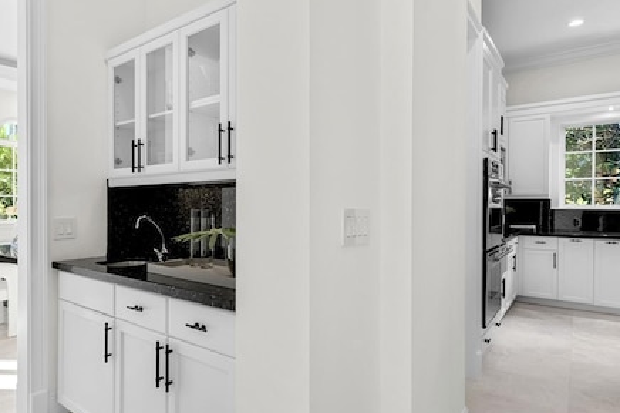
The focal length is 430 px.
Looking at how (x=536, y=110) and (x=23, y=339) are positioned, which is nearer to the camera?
(x=23, y=339)

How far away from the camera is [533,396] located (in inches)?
113

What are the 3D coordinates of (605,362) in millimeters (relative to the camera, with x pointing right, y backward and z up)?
(2180, -3551, -1171)

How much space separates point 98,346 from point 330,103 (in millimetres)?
1594

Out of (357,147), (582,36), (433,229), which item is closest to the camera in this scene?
(357,147)

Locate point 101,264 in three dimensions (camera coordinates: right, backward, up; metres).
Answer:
(-1.11, -2.18, -0.31)

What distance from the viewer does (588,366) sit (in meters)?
3.45

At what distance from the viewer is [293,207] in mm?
1162

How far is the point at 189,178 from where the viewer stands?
7.07 ft

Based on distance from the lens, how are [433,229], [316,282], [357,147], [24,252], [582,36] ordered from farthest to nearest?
1. [582,36]
2. [24,252]
3. [433,229]
4. [357,147]
5. [316,282]

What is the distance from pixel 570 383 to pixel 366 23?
2855 millimetres

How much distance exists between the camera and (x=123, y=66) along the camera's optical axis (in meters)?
2.45

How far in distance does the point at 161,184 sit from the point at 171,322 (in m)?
0.99

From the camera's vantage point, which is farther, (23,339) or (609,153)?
(609,153)

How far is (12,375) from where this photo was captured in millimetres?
2766

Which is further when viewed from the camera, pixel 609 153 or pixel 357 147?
pixel 609 153

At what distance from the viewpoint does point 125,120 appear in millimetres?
2443

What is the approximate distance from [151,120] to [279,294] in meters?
1.54

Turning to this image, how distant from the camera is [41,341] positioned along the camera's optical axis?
7.04ft

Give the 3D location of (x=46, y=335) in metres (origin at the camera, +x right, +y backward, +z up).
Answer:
(-1.42, -2.16, -0.69)

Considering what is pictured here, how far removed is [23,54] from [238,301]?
6.14 ft

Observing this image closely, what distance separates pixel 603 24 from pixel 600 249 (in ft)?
7.64

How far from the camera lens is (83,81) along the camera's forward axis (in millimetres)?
2367
